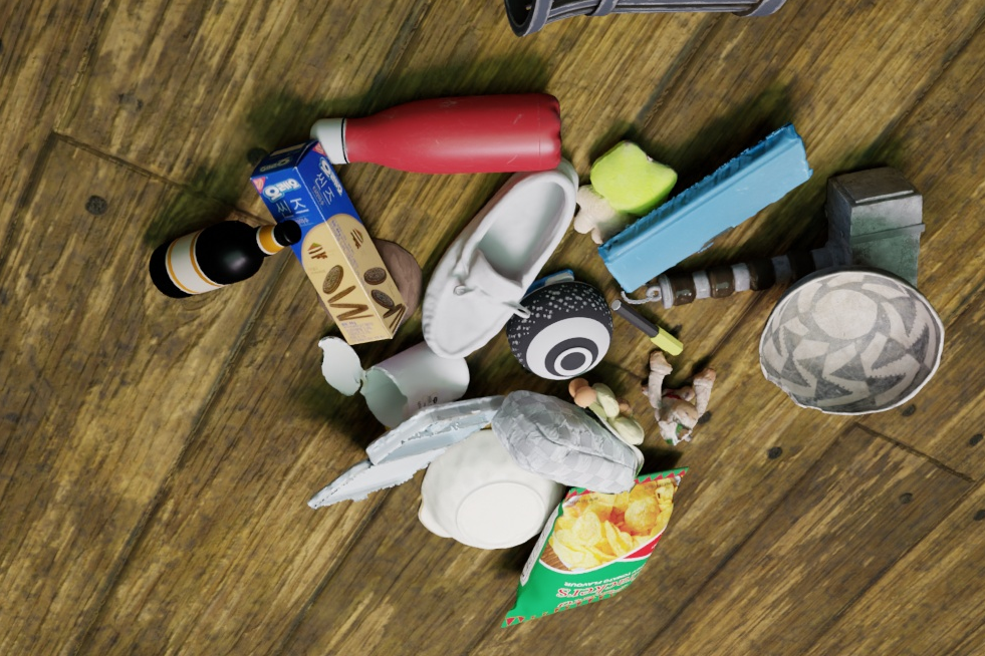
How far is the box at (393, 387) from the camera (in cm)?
103.1
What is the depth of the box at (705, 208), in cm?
96.0
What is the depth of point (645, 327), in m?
1.046
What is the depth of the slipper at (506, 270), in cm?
95.4
